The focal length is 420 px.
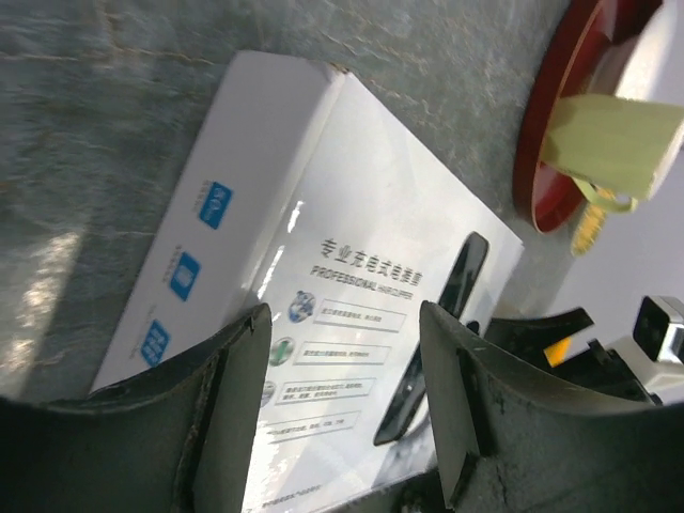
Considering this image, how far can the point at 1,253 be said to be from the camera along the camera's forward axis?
138 millimetres

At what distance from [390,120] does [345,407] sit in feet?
0.483

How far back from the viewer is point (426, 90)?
26.9 centimetres

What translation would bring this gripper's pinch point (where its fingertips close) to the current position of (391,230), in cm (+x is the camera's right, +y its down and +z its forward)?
(2.1, -3.1, 3.8)

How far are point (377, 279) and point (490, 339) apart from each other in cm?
22.8

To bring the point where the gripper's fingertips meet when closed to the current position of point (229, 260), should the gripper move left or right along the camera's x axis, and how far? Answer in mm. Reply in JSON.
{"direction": "left", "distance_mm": 38}

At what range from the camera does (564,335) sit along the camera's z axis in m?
0.371

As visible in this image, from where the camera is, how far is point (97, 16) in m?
0.131

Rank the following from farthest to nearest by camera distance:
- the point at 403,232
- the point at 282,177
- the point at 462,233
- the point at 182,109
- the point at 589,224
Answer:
the point at 589,224 > the point at 462,233 > the point at 403,232 > the point at 182,109 > the point at 282,177

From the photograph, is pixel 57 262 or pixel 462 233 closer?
pixel 57 262

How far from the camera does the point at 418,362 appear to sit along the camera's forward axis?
27.3 centimetres

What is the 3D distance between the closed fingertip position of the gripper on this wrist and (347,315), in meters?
0.041

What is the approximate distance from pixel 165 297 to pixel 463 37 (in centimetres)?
24.5

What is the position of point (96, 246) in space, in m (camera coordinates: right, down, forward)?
(-0.096, -0.005, 0.159)

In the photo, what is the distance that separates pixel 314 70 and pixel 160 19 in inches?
2.33

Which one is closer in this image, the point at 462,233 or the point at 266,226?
the point at 266,226

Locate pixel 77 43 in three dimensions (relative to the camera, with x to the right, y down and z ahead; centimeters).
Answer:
(-8.5, -6.8, 13.0)

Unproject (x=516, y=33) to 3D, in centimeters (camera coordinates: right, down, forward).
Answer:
(13.1, -17.4, 32.1)

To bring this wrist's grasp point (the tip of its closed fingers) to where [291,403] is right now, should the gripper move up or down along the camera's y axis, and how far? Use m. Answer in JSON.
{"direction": "down", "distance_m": 0.045}

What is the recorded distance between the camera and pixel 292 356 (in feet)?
0.565

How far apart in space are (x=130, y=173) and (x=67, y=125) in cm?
2.6

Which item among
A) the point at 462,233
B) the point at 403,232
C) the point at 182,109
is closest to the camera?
the point at 182,109

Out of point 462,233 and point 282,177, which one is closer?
point 282,177

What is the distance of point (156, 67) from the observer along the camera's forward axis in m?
0.149

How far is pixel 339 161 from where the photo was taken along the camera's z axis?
0.482ft

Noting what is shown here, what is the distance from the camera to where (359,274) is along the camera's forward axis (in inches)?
7.21

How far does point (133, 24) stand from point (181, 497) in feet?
0.471
